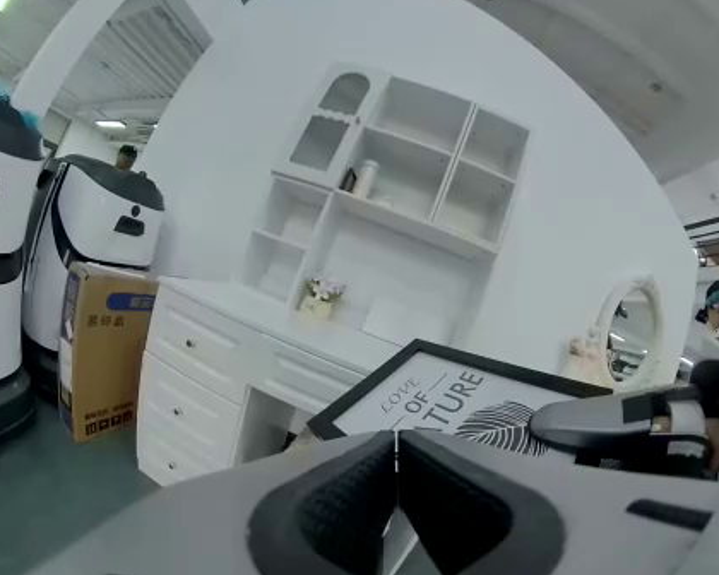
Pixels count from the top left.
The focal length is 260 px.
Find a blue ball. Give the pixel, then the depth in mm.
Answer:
This image doesn't seem to have a blue ball in it.
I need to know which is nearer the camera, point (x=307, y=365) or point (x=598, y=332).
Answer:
Point (x=307, y=365)
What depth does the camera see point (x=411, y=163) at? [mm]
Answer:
1118 mm
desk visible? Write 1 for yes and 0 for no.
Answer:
1
